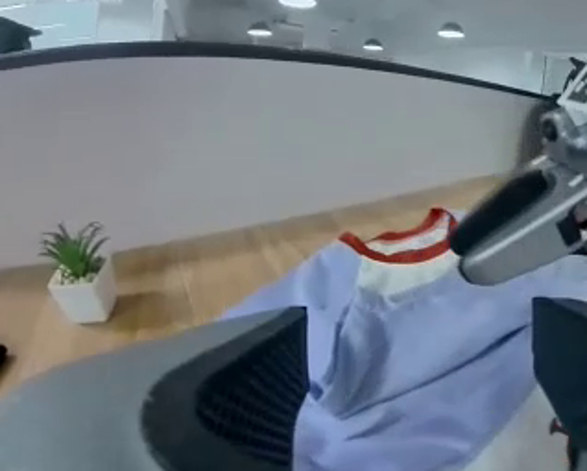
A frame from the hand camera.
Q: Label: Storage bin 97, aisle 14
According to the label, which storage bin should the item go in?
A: The item should go in storage bin 97.
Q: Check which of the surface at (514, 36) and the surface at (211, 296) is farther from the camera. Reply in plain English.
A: The surface at (514, 36) is further away.
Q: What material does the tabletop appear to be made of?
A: Light brown wood
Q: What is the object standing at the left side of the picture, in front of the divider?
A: A small green plant in a white pot
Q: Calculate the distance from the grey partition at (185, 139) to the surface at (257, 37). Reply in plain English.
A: That's roughly 648.1cm.
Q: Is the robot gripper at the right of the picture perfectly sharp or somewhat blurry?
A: Somewhat blurry
